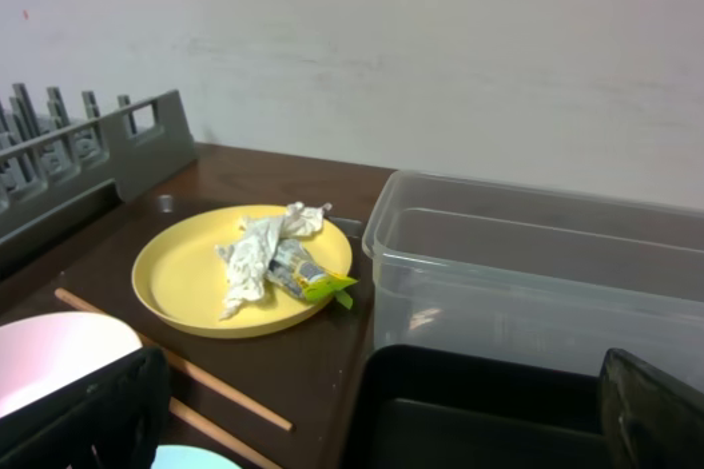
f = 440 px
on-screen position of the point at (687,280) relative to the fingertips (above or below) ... above
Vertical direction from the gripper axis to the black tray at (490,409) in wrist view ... down
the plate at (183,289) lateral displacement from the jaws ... 0.167 metres left
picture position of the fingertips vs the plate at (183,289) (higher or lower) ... lower
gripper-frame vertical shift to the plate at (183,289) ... 0.130 metres down
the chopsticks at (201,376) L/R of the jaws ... left
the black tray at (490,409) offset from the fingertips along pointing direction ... 0.134 metres
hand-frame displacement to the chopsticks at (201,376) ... 0.121 metres left, 0.143 metres down, 0.152 metres forward
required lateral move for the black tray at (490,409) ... right
